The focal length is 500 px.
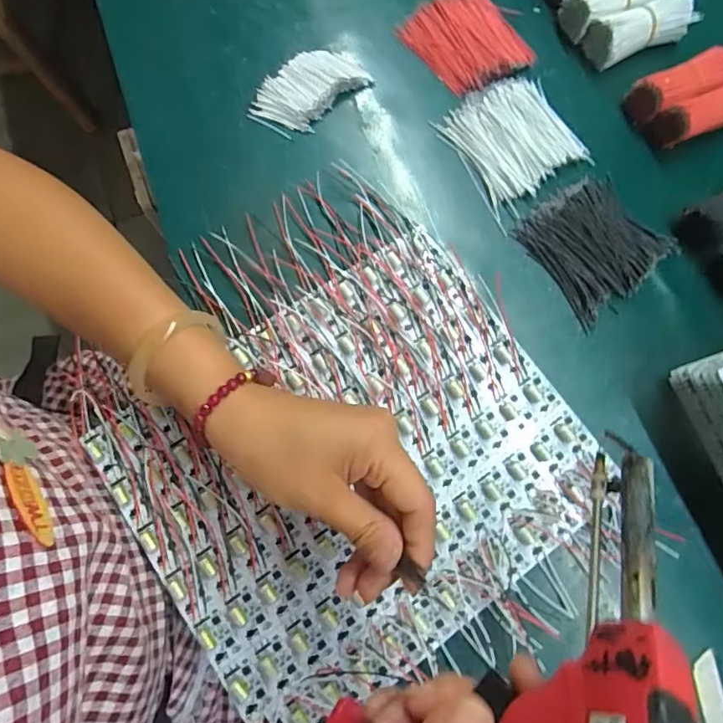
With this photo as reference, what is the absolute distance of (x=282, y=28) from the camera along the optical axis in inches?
17.27

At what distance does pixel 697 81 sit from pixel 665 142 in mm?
51

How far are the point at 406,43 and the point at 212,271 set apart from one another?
26.1 centimetres

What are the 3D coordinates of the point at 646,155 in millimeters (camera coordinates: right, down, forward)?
(242, -175, 427)

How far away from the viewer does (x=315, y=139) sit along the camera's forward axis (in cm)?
41.0

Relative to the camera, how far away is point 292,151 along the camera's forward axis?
408 millimetres

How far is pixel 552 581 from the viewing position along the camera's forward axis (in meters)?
0.331

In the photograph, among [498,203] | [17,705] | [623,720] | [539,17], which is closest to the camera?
[623,720]

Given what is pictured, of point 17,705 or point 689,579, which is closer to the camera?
point 17,705

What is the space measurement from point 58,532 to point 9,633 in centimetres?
4.6

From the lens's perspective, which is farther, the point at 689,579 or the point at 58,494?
the point at 689,579

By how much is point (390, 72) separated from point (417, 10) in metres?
0.060

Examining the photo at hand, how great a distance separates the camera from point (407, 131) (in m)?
0.422

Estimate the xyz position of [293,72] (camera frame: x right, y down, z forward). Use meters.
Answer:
(-0.055, -0.235, 0.408)

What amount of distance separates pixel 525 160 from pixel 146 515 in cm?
38.6

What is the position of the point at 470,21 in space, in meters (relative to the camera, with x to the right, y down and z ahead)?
(0.095, -0.296, 0.437)

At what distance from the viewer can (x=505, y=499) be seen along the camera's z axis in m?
0.344

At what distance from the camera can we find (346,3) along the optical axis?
17.51 inches

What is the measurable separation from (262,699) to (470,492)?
183mm

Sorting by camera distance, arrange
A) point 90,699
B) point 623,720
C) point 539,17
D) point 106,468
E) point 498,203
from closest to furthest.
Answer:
point 623,720
point 90,699
point 106,468
point 498,203
point 539,17

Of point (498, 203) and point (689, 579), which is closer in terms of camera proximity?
point (689, 579)

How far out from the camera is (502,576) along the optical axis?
1.066ft

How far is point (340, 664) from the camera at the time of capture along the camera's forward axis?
1.023 ft
